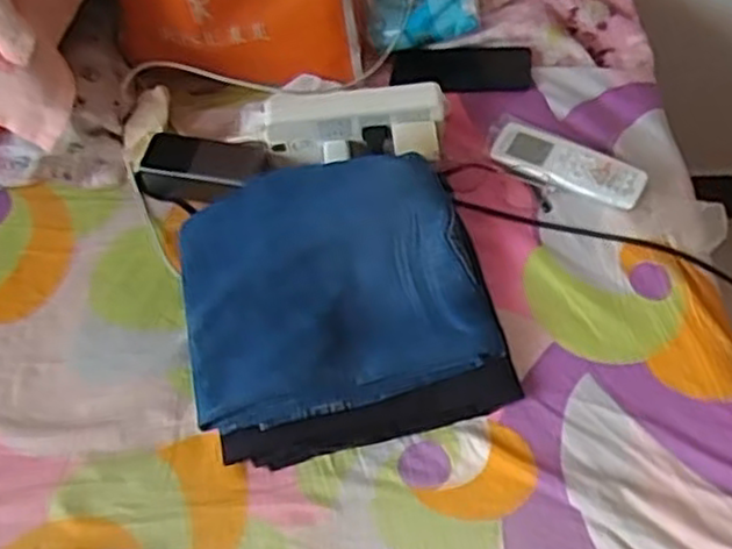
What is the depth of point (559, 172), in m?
0.858
